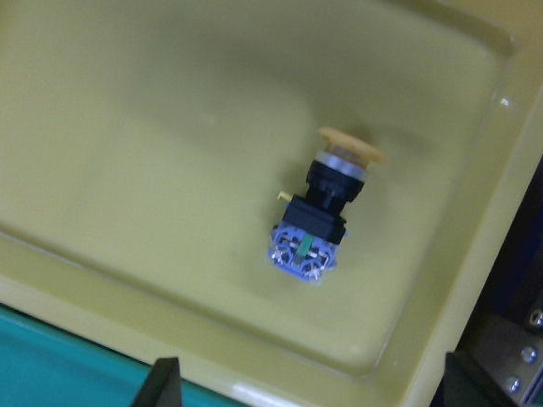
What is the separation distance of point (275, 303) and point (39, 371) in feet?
0.481

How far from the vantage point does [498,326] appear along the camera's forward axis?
21.7 cm

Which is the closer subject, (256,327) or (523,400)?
(523,400)

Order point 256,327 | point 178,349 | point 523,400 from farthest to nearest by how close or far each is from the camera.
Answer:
1. point 256,327
2. point 178,349
3. point 523,400

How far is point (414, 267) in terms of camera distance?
9.65 inches

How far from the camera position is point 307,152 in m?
0.245

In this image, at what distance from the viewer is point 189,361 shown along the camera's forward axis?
22.3 centimetres

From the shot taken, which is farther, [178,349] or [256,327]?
[256,327]

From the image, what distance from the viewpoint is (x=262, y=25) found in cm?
24.3

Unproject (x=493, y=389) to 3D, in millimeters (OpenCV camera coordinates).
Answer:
(60, 51, 117)

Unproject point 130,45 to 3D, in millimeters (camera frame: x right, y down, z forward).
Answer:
(-79, -89, 247)

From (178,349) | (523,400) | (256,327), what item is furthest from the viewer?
(256,327)

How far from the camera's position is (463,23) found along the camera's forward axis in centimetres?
23.7

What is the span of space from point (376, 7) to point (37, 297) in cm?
23.7

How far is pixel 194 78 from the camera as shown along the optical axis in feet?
0.808

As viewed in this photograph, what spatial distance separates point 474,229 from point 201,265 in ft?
0.484

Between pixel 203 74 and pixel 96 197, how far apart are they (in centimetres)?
9.4

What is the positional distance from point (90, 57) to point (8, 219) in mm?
105

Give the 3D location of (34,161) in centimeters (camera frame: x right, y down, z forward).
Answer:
(-13.7, -2.4, 25.3)

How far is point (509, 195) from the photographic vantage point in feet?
0.703

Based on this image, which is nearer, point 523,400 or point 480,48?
point 523,400

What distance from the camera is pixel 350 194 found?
8.67 inches

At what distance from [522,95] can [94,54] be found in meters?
0.231
